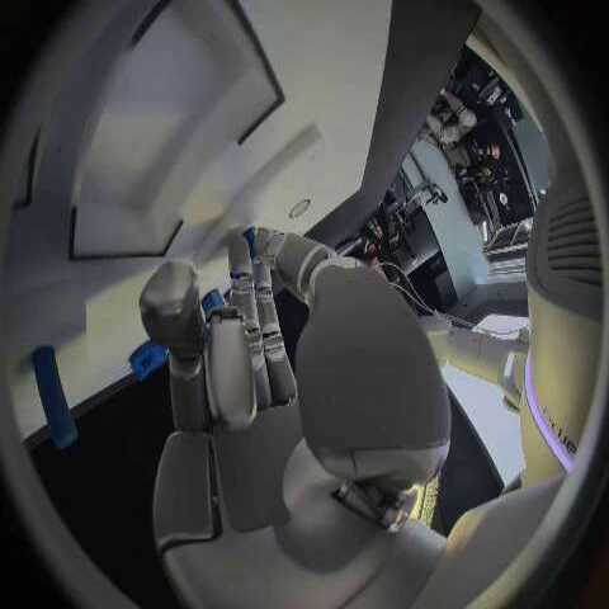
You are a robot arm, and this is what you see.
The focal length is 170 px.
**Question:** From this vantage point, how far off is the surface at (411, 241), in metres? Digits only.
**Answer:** 1.154

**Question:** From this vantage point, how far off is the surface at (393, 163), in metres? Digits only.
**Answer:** 0.206

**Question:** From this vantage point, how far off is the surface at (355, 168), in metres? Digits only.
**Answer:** 0.153

